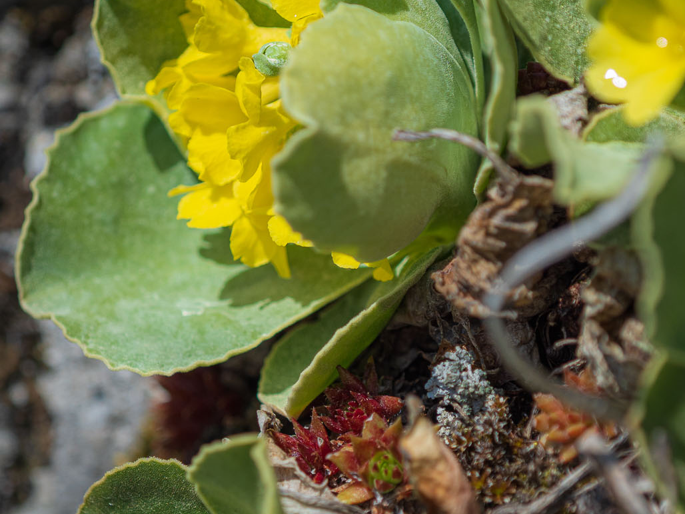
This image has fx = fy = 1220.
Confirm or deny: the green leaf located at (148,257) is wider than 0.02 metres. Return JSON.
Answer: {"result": true}
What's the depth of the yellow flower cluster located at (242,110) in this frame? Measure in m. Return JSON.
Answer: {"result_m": 0.193}
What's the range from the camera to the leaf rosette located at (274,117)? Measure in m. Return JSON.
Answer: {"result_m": 0.184}
